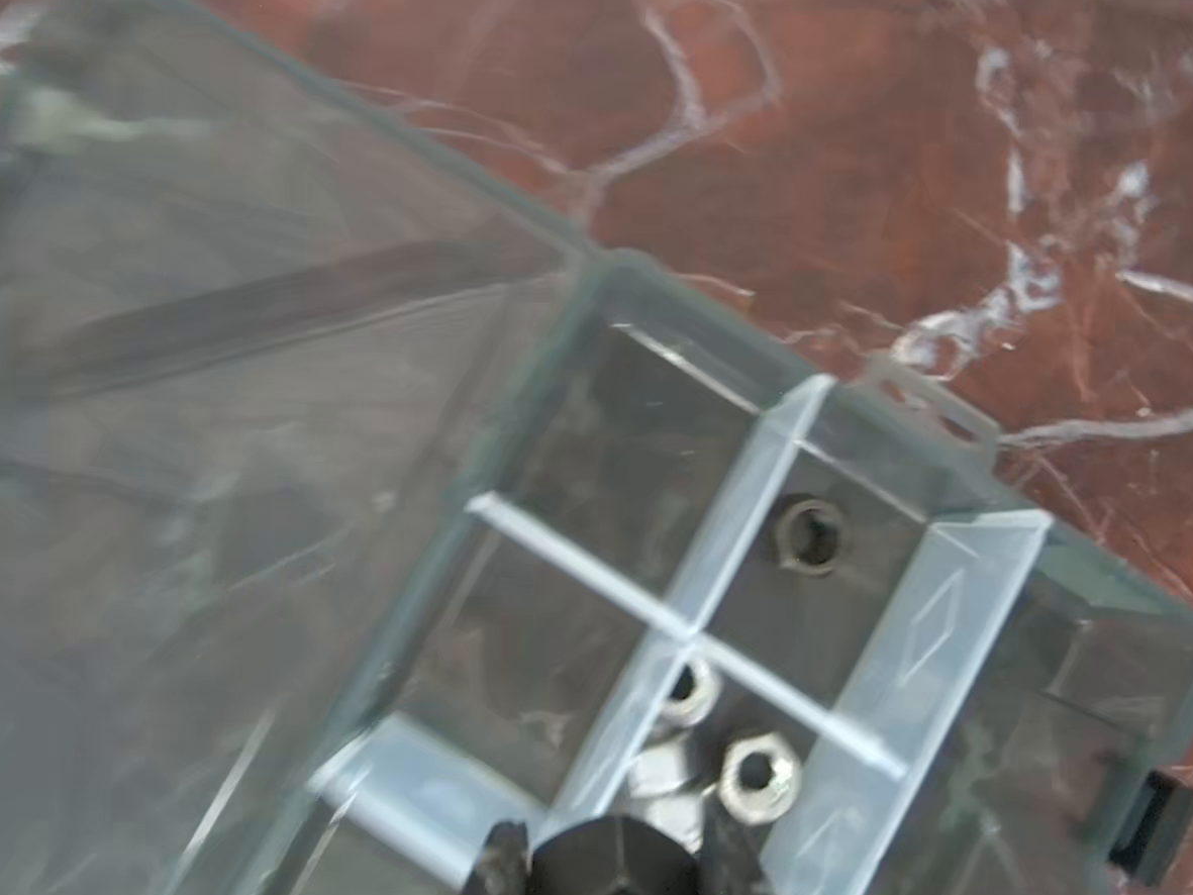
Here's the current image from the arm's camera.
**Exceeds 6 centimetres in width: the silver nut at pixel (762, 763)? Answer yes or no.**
No

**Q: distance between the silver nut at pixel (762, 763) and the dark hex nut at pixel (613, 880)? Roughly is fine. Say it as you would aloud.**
Sixteen centimetres

